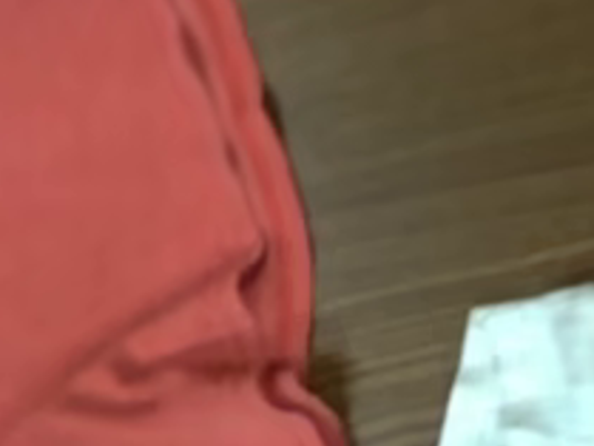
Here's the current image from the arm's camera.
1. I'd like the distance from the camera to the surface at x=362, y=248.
345 mm
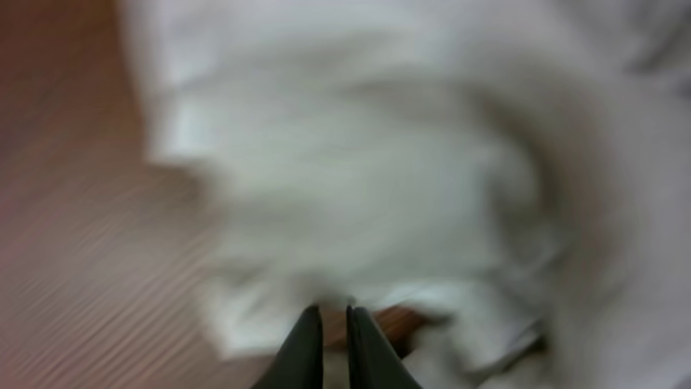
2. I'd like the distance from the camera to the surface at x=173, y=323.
137 mm
